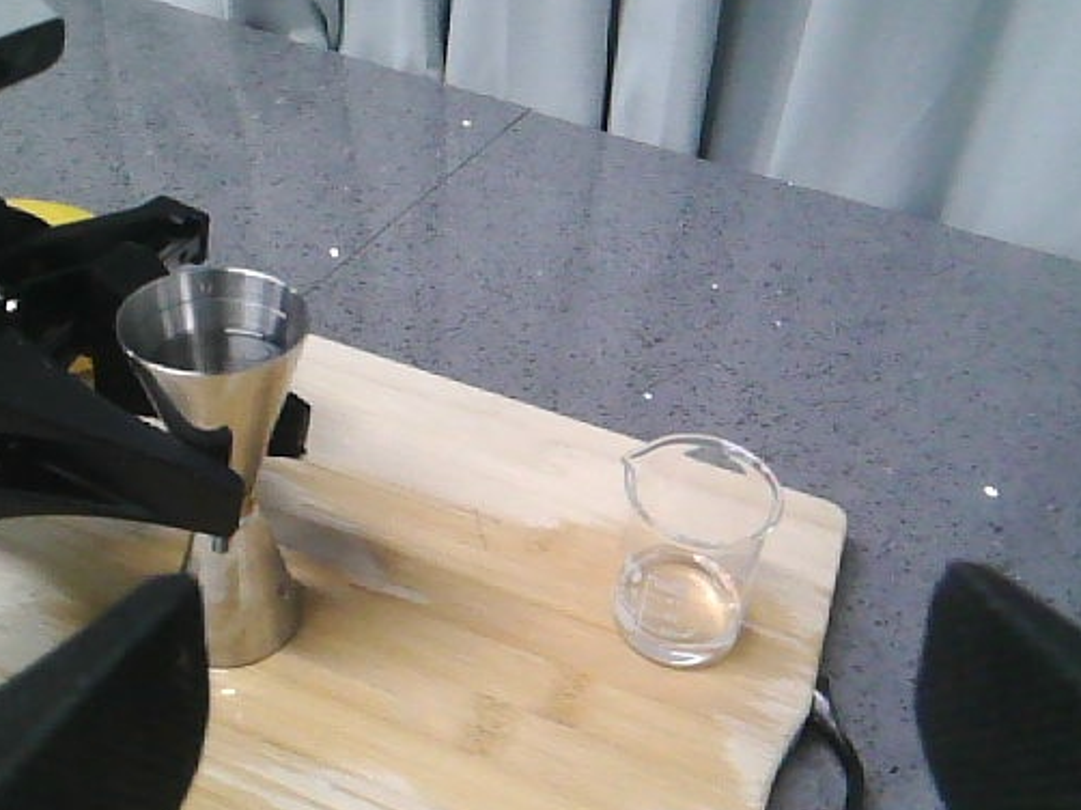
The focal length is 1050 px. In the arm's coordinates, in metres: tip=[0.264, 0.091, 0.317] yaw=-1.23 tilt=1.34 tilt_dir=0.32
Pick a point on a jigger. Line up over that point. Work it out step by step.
Jigger: pixel (212, 337)
Where the gripper would land: below the picture
Error right in the picture ≈ -0.091 m
Error up in the picture ≈ 0.157 m
Picture right, in the arm's axes = (cos(yaw), sin(yaw)) = (cos(-1.23), sin(-1.23)) = (0.334, -0.942)
Picture up, in the arm's axes = (-sin(yaw), cos(yaw)) = (0.942, 0.334)
Move = error right × picture right + error up × picture up = -0.091 × (0.334, -0.942) + 0.157 × (0.942, 0.334) = (0.117, 0.138) m
Target = tip + move = (0.264, 0.091) + (0.117, 0.138) = (0.381, 0.229) m
Length of the move = √(0.117² + 0.138²) = 0.181 m
Already lined up (within 0.02 m)? 0.181 ≥ 0.02, so no
